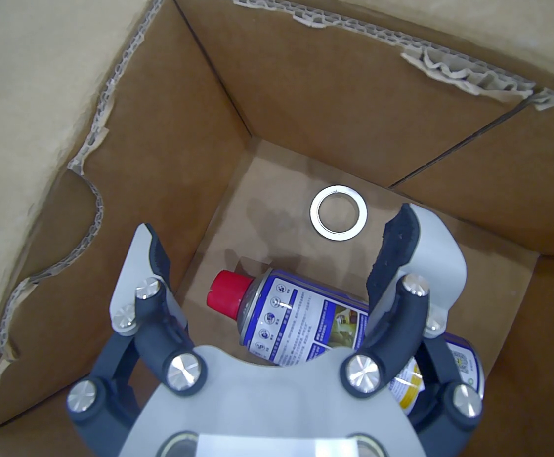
### Between the point at 275,5 and the point at 283,69, how far is it, in centimeters? Leave out the unit.
3.2

### Would you say the point at 116,395 sits under 4 cm away from the camera?
Nope

### Between the point at 50,47 and the point at 179,137, what's the distance, in centimeters? Leave out the unit.
6.6

### The point at 523,282 and the point at 116,395: distance, in centimeters? Leave out the unit.
29.7

### Need the closer of the point at 523,282 and the point at 455,124 to the camera.
point at 455,124

